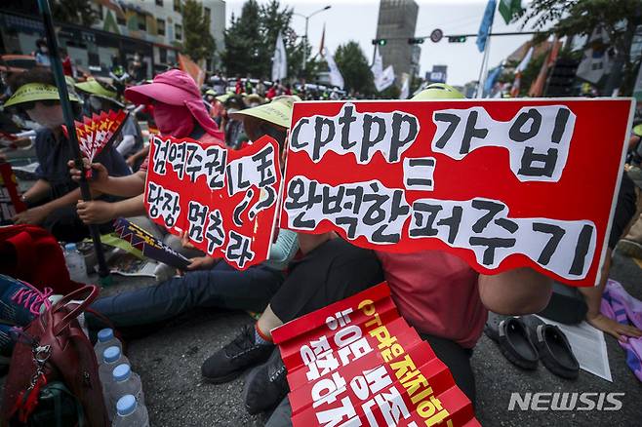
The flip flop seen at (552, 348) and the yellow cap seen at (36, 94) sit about 194.4 cm from each other.
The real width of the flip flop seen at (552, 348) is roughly 10.4 cm.
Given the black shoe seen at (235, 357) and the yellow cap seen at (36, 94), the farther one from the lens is the yellow cap.
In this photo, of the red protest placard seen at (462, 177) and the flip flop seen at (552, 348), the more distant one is the flip flop.
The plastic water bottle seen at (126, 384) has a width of 7.8 cm.
